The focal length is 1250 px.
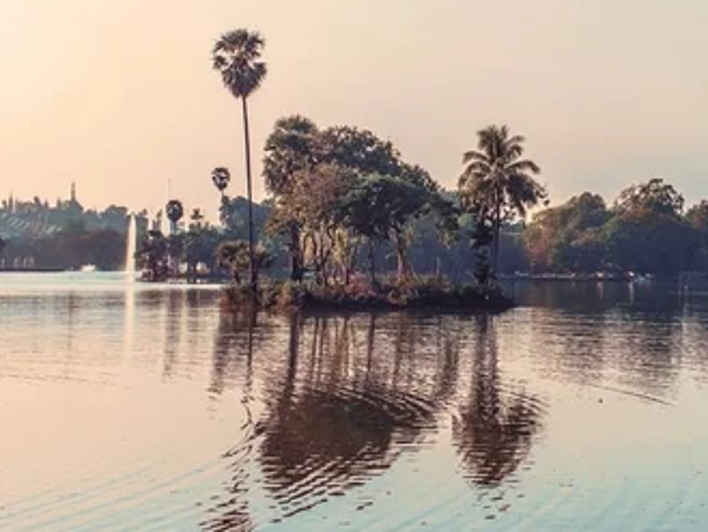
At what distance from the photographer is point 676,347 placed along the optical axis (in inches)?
1847

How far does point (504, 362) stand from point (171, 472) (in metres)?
21.0

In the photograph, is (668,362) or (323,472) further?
(668,362)

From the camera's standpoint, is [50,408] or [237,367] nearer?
[50,408]

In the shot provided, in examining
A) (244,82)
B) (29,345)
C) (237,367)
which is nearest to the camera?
(237,367)

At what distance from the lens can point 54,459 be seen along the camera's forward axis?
68.6 feet

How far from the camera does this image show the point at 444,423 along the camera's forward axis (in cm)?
2523

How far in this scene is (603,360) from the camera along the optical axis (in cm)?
4038

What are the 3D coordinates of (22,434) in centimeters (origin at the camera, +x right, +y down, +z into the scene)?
(-608, 309, 2368)

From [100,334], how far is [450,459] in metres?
32.5

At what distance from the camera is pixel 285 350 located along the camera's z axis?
43202 mm

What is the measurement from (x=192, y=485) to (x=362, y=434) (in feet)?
18.5

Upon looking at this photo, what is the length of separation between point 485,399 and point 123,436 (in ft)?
30.8

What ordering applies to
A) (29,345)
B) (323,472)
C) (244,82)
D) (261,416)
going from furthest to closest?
1. (244,82)
2. (29,345)
3. (261,416)
4. (323,472)

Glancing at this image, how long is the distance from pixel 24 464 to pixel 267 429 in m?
5.06

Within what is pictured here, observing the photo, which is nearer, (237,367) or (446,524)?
(446,524)

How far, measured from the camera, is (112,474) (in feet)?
64.2

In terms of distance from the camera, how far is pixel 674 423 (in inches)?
1013

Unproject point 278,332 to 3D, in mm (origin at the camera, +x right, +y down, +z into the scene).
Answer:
(-3091, 2758, 52201)

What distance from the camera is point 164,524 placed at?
1614 cm

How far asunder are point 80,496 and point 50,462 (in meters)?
3.02

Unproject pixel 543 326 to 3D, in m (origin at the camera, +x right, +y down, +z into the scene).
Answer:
(9.08, 2.90, 59.56)

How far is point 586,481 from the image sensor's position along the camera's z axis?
19081 millimetres
